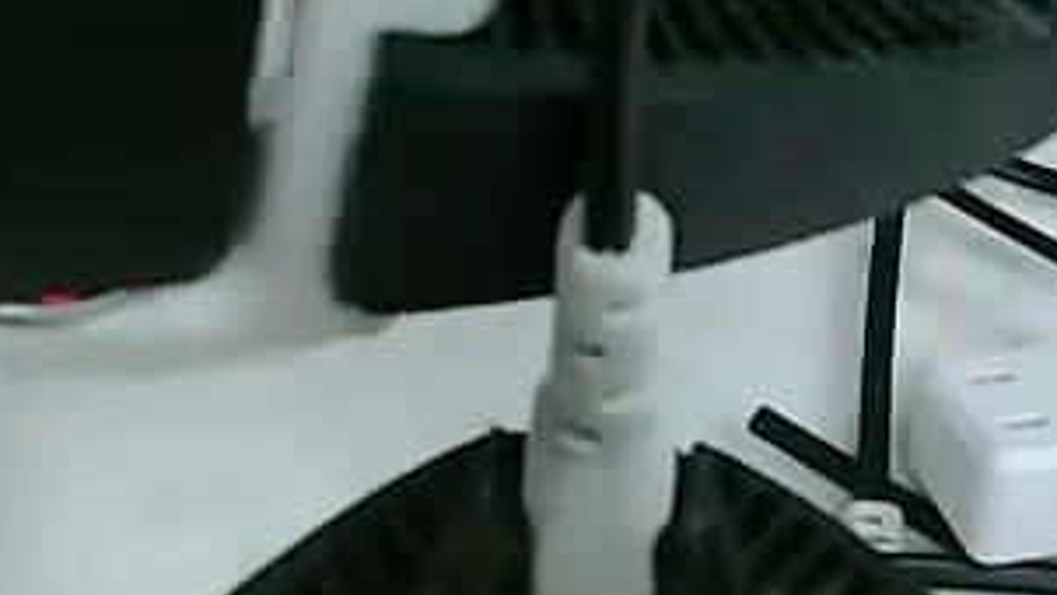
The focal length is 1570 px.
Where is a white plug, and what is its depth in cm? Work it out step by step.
Position in the image: (586, 540)
Edge pixels: (521, 479), (672, 488)
Span in pixels = √((672 − 521)² + (488 − 479)²) = 151 px
Physical span ≈ 1.1 cm
Depth = focal length × physical span / span in pixels = 1570 × 1.1 / 151 = 11.4 cm
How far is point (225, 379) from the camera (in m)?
0.28
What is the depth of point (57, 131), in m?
0.09
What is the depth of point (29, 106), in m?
0.09
